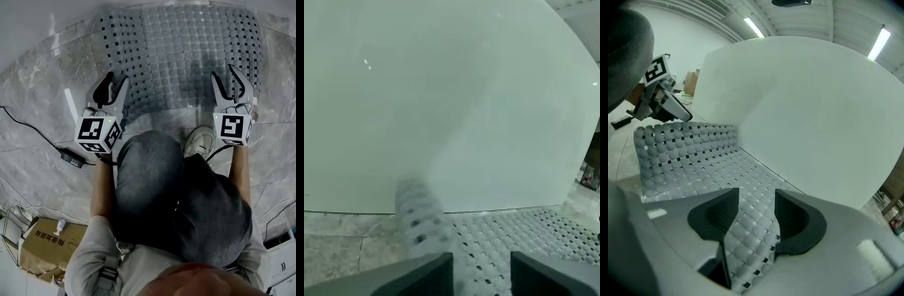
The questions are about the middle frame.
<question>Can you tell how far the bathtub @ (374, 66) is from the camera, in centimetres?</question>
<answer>21.7 centimetres</answer>
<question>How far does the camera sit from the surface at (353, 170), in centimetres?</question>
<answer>24.2 centimetres</answer>
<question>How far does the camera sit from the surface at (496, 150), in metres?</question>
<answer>0.329 metres</answer>
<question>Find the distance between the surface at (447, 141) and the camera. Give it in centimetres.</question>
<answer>28.5 centimetres</answer>
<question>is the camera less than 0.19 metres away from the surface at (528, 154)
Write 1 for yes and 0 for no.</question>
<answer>0</answer>
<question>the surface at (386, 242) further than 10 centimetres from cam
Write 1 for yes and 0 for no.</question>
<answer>1</answer>
